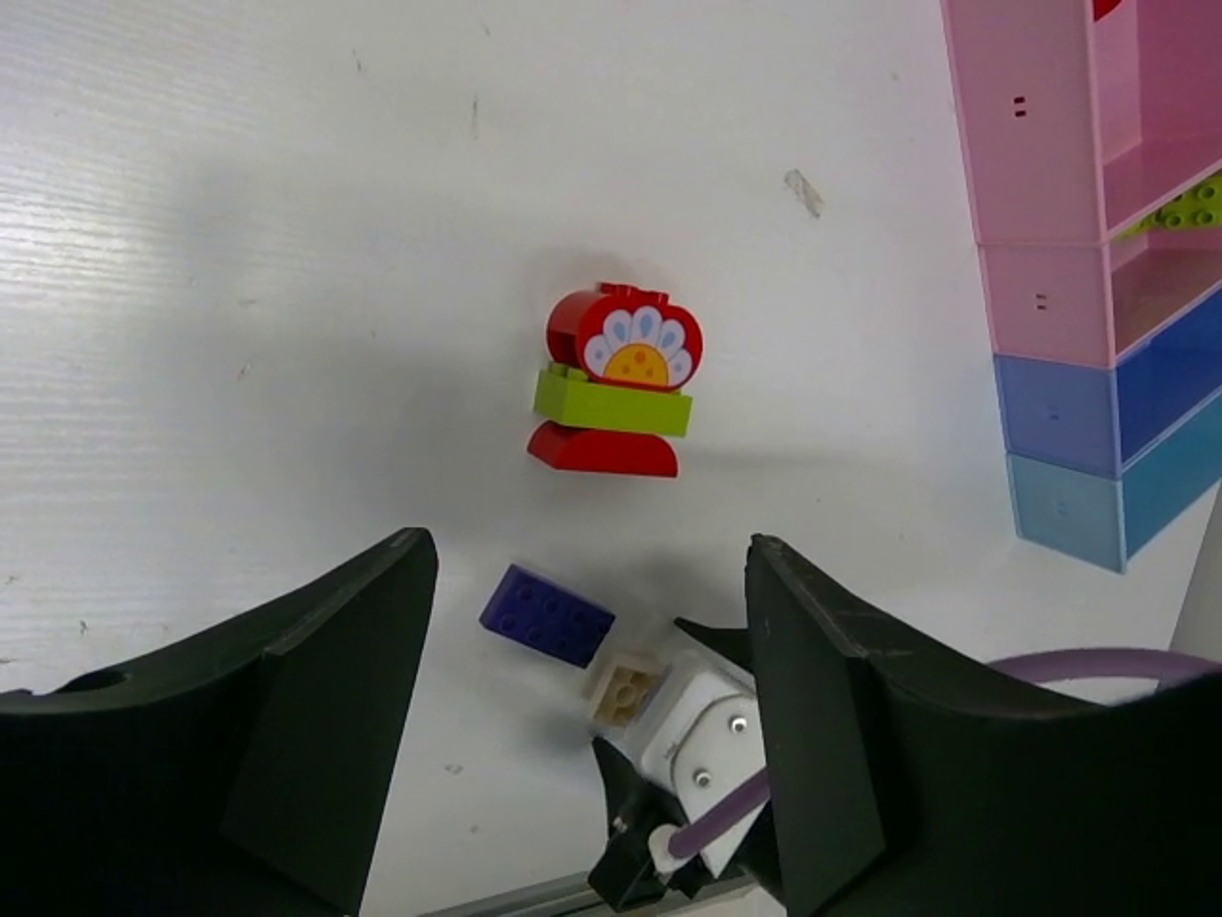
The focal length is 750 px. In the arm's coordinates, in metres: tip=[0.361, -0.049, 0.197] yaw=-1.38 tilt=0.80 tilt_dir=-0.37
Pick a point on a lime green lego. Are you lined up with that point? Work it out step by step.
Lime green lego: at (569, 400)
Where the gripper would land if it went straight down: (380, 414)
Gap right in the image ≈ 0.071 m
Gap up in the image ≈ 0.006 m
Image right, in the arm's axes = (cos(yaw), sin(yaw)) = (cos(-1.38), sin(-1.38)) = (0.190, -0.982)
Image up, in the arm's axes = (-sin(yaw), cos(yaw)) = (0.982, 0.190)
Move = gap right × image right + gap up × image up = 0.071 × (0.190, -0.982) + 0.006 × (0.982, 0.190) = (0.019, -0.069) m
Goal = tip + move = (0.361, -0.049) + (0.019, -0.069) = (0.380, -0.118) m
Length of the move = √(0.019² + (-0.069)²) = 0.072 m
Lined up (within 0.02 m)? 0.072 ≥ 0.02, so no
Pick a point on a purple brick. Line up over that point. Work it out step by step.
Purple brick: at (541, 616)
Where the gripper would land if it went straight down: (380, 414)
Gap right in the image ≈ 0.067 m
Gap up in the image ≈ -0.102 m
Image right, in the arm's axes = (cos(yaw), sin(yaw)) = (cos(-1.38), sin(-1.38)) = (0.190, -0.982)
Image up, in the arm's axes = (-sin(yaw), cos(yaw)) = (0.982, 0.190)
Move = gap right × image right + gap up × image up = 0.067 × (0.190, -0.982) + (-0.102) × (0.982, 0.190) = (-0.087, -0.085) m
Goal = tip + move = (0.361, -0.049) + (-0.087, -0.085) = (0.274, -0.134) m
Length of the move = √((-0.087)² + (-0.085)²) = 0.122 m
Lined up before moving (within 0.02 m)? 0.122 ≥ 0.02, so no
